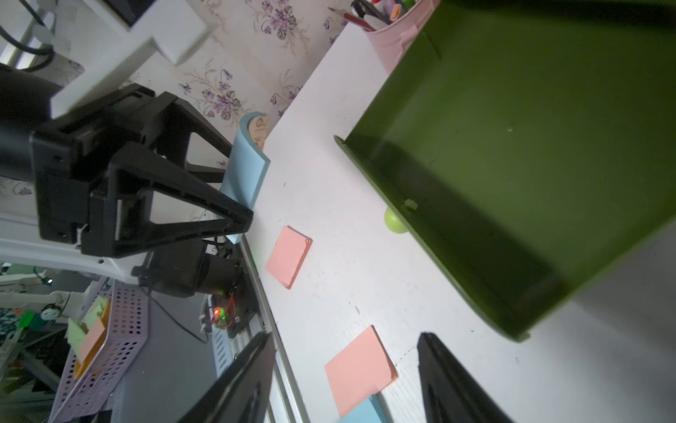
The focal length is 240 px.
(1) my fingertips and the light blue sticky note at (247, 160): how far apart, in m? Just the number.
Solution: 0.119
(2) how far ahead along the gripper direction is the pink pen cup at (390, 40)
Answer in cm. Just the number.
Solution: 25.5
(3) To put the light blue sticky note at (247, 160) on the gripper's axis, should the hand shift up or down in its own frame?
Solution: up
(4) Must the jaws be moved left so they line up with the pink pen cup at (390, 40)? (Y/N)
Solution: N
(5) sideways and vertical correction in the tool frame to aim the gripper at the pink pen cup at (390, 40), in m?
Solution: right: 0.054, up: 0.128
